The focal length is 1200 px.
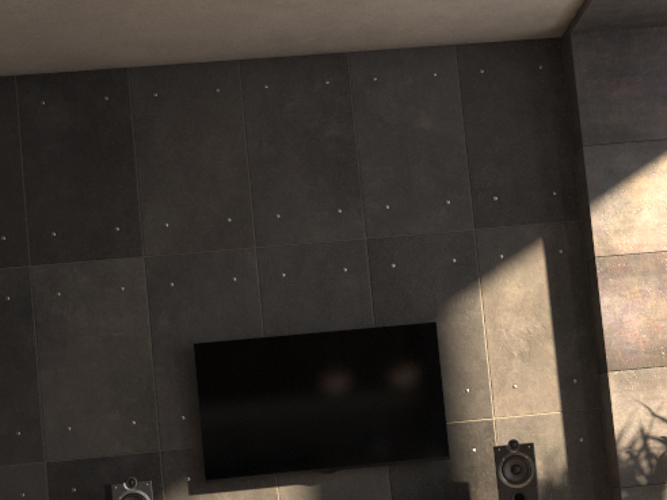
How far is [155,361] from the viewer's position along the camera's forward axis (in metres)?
6.25

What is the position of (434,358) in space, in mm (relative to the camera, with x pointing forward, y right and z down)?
(6214, 528, 566)

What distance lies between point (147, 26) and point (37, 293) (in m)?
1.49

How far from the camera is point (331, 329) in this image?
20.7 feet

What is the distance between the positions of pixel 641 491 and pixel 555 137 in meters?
1.95

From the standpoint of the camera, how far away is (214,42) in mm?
6244

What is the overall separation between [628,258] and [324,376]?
170cm

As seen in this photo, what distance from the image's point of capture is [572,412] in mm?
6275

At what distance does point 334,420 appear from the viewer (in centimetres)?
614

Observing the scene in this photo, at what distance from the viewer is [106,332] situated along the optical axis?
626cm

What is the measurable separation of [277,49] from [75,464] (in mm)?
2401

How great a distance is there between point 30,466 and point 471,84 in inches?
121

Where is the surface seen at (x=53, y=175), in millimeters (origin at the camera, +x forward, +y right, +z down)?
(6390, -1460, -382)

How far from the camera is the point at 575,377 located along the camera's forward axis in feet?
20.7

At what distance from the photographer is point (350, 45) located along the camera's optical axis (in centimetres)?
646

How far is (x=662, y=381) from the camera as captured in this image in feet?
20.1

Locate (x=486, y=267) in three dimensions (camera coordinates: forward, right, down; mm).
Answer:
(6388, 816, 95)

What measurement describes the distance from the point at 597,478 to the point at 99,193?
302 cm
